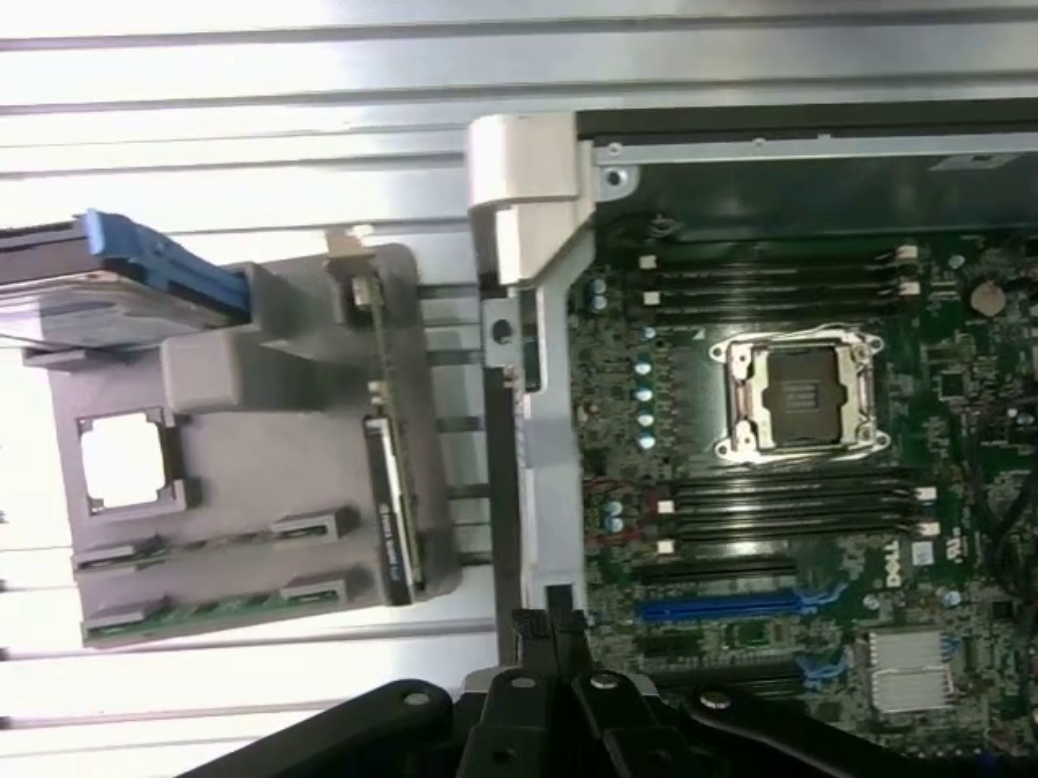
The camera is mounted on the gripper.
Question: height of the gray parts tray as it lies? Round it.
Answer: 15 cm.

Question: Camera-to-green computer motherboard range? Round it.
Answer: 36 cm.

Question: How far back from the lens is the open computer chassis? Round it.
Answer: 36 cm.

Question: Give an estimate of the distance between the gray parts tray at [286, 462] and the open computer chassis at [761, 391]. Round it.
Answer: 28 cm.

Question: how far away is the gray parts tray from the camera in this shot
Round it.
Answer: 37 cm.

